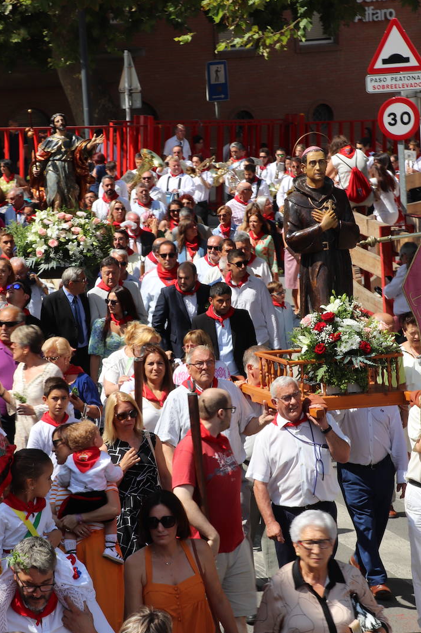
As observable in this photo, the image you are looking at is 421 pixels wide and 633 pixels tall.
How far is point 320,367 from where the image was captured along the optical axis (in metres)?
14.7

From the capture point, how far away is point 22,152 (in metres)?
37.3

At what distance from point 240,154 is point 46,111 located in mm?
25210

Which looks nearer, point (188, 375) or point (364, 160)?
point (188, 375)

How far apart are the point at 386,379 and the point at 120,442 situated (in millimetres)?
2264

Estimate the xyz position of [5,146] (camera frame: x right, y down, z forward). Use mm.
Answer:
(-3416, -2837, 37466)

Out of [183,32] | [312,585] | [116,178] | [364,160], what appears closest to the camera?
[312,585]

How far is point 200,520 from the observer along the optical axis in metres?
12.8

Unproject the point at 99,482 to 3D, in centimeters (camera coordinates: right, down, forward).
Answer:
(-62, 93, 1258)

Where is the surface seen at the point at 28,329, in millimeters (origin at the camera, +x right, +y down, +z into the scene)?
(-1305, 96, 16125)

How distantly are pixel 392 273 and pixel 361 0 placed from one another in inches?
1642

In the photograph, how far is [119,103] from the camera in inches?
2465

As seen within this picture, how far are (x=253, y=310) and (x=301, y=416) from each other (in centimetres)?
682

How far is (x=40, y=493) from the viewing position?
11408 mm

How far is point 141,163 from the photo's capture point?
3612cm

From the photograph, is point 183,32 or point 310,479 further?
point 183,32

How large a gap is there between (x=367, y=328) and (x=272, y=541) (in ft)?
5.42

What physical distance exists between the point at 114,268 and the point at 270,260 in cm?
674

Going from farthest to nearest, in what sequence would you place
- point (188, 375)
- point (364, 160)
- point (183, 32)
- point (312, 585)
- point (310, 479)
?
1. point (183, 32)
2. point (364, 160)
3. point (188, 375)
4. point (310, 479)
5. point (312, 585)

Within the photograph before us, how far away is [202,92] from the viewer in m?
66.0

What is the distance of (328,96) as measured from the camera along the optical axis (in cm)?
6829

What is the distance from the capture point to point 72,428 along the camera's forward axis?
1274 centimetres
